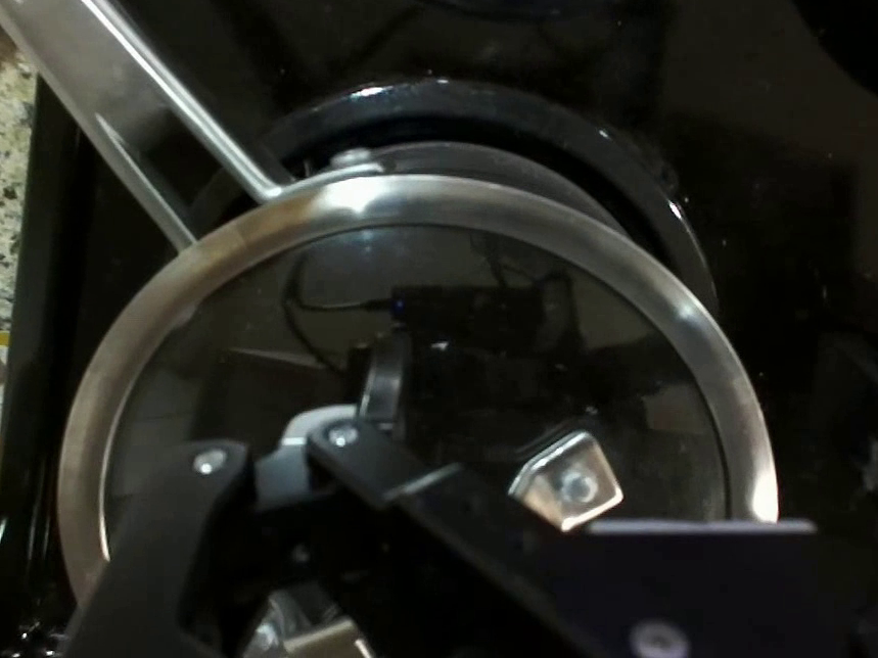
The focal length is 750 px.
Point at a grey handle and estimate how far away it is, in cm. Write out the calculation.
Location: (112, 82)
Edge pixels: (75, 117), (151, 48)
Span in the image = sqrt((151 - 75)^2 + (117 - 48)^2) = 103 px
Real span: about 2.5 cm
Depth = focal length * real span / span in the image = 750 * 2.5 / 103 = 18.2 cm
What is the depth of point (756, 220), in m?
0.298
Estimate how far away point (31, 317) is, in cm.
29.1
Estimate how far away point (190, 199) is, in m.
0.192
